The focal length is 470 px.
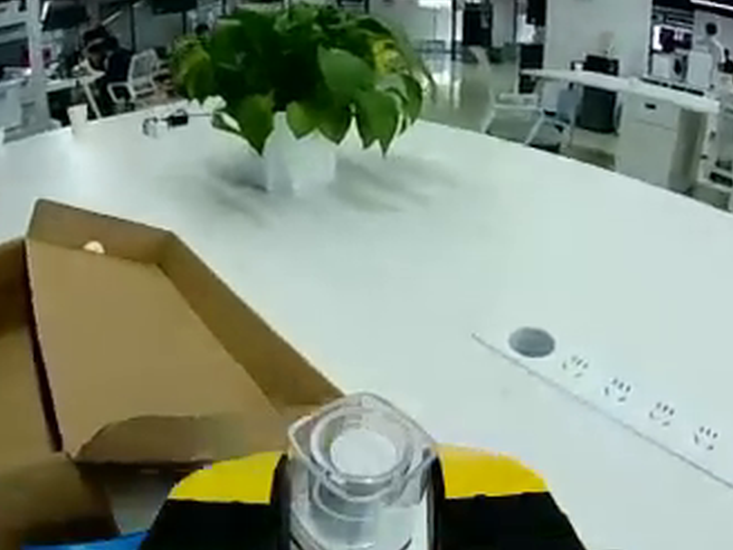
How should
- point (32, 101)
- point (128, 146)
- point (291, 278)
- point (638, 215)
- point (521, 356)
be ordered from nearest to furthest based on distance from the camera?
point (521, 356) < point (291, 278) < point (638, 215) < point (128, 146) < point (32, 101)

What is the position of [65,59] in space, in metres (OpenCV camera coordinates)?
(-3.944, -2.768, 4.780)

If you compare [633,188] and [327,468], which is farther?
[633,188]

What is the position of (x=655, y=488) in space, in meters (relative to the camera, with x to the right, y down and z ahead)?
(0.184, 0.139, 0.237)

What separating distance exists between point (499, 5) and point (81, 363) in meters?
6.226

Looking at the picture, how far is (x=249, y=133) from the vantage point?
0.542 m

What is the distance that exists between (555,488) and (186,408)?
0.223 metres

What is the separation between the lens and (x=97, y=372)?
0.762ft

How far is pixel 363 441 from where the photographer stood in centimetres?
10.0

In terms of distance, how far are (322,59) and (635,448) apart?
512mm

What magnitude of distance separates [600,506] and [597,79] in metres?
3.474

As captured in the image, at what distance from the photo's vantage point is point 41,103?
1776 mm

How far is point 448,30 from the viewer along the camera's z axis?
537.9 centimetres

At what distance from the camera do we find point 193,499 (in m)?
0.079

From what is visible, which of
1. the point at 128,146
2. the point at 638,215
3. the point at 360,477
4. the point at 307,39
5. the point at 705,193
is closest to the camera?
the point at 360,477

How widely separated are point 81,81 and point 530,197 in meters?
5.486

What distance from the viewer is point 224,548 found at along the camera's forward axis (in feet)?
0.218

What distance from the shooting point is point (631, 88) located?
250.8cm

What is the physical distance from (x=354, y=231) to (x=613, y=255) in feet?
1.042

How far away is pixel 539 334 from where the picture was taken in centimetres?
38.7

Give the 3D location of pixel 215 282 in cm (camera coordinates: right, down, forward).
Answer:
(-12.6, 0.7, 38.0)

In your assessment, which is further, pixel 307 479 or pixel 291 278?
pixel 291 278

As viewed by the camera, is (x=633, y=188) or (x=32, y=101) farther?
(x=32, y=101)
